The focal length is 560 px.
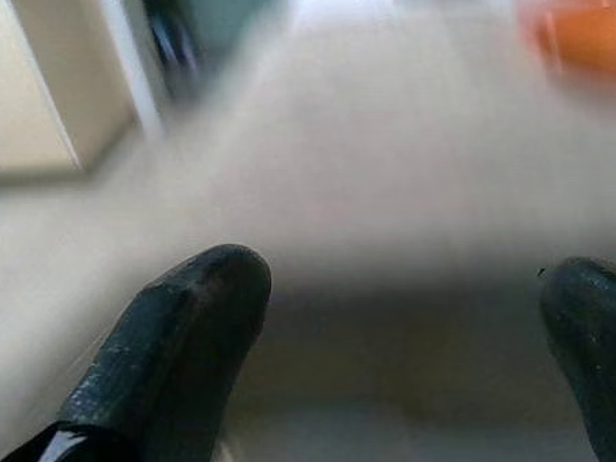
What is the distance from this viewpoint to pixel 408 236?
6.90 inches

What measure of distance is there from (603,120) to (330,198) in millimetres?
120

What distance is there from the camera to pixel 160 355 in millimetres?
67

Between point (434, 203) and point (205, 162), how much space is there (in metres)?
0.106

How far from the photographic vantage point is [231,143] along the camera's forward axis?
0.838 feet

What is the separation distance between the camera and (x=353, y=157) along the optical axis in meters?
0.227

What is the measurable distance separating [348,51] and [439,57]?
65mm

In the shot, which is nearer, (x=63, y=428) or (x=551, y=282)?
(x=63, y=428)

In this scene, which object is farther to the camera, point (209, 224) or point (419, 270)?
point (209, 224)

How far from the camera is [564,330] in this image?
0.090 meters

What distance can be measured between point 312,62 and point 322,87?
51 mm

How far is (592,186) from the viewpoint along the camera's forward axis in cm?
18.2

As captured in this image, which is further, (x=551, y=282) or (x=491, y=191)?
(x=491, y=191)

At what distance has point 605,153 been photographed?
0.649 ft

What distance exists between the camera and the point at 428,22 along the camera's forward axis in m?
0.387

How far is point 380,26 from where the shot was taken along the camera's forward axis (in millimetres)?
397

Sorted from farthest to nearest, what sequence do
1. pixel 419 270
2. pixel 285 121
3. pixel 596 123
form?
pixel 285 121 > pixel 596 123 > pixel 419 270

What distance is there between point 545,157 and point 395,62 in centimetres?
14.6

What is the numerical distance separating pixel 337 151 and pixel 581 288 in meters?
0.157

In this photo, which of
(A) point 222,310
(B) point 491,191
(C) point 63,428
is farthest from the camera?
(B) point 491,191

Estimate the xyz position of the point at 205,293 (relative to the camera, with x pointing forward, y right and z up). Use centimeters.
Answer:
(7.9, -1.4, -0.9)

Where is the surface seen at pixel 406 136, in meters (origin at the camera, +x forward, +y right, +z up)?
(0.234, 0.042, 0.040)

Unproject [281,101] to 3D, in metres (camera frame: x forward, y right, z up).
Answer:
(0.293, -0.014, 0.068)
